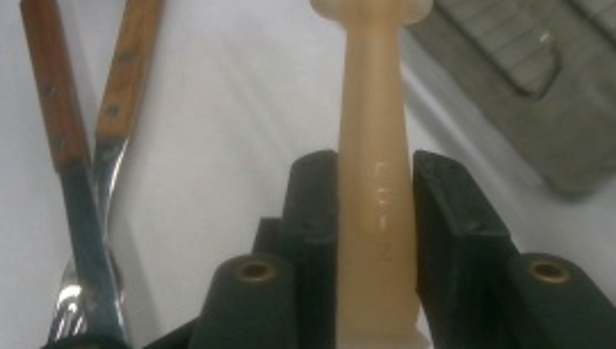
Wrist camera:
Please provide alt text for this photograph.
A dark gripper holds a beige utensil handle above a white surface, with wooden-handled cutlery to the left.
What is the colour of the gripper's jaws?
Black or very dark grey
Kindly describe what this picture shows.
The picture shows a long, pale beige object between the dark jaws of a gripper, with a fork and another wooden-handled utensil lying on a white surface to the left and part of a grey object with a ridged panel at the upper right.
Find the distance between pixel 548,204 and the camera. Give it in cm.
18.5 cm
